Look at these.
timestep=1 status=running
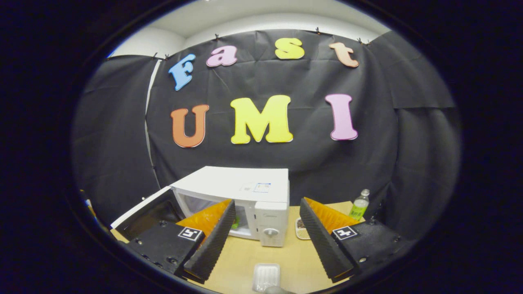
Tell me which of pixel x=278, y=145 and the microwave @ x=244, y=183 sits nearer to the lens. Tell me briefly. The microwave @ x=244, y=183 is nearer.
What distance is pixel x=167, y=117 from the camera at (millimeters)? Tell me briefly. About 788 mm from the camera.
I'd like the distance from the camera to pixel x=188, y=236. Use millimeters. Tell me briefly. Depth: 58 mm.
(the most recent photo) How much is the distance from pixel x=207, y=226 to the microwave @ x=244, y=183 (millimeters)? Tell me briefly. Looks like 367 mm.
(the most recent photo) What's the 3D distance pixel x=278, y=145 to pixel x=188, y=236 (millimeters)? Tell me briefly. They're about 686 mm apart.
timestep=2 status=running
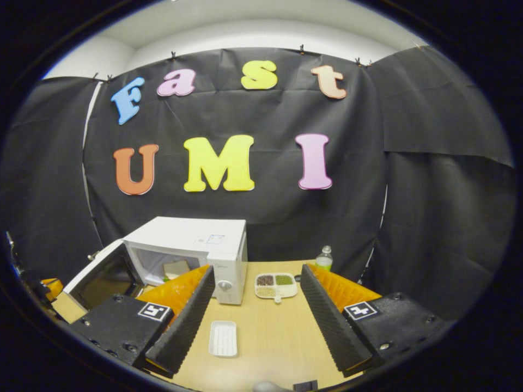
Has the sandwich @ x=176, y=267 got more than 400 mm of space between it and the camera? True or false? True
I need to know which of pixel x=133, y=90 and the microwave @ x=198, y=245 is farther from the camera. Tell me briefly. Pixel x=133, y=90 is further away.
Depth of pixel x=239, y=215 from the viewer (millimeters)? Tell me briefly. 870 mm.
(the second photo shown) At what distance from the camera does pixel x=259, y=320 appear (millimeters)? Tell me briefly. Roughly 415 mm from the viewpoint.
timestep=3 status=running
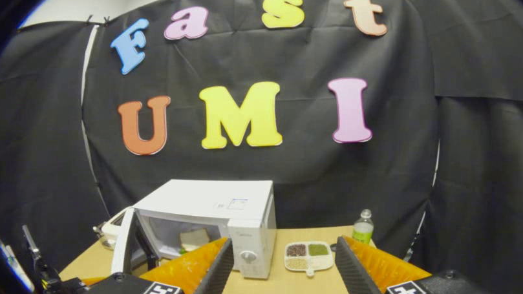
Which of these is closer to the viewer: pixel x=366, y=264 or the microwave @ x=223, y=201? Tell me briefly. Pixel x=366, y=264 sits closer.
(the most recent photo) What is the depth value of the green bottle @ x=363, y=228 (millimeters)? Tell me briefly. The green bottle @ x=363, y=228 sits about 502 mm away.
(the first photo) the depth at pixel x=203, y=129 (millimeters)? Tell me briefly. Depth: 762 mm.
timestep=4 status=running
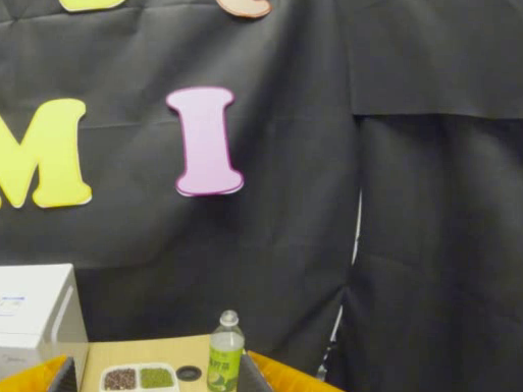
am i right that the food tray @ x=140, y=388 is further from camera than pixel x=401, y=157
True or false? False
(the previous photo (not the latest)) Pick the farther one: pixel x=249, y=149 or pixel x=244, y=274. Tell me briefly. That's pixel x=249, y=149.
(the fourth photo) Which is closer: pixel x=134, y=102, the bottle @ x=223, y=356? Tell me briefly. Should be the bottle @ x=223, y=356.
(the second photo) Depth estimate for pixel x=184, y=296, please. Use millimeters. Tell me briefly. I'd say 86 mm.
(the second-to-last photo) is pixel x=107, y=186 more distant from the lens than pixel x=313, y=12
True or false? True
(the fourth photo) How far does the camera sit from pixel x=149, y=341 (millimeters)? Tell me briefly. 700 mm from the camera.
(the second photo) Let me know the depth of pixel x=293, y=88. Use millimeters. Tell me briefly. That's 748 mm.
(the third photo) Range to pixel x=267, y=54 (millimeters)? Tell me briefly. 824 mm.
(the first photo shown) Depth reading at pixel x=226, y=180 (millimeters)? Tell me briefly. Maybe 474 mm.
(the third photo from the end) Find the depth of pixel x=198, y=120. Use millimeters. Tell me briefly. The camera is 781 mm from pixel x=198, y=120.
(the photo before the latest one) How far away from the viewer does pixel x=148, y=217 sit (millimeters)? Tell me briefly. Roughly 545 mm.
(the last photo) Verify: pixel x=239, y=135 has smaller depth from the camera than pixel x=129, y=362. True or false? False
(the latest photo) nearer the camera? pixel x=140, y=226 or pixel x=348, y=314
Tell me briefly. Pixel x=140, y=226 is closer to the camera.
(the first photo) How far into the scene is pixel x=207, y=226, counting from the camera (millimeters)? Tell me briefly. 83 mm.
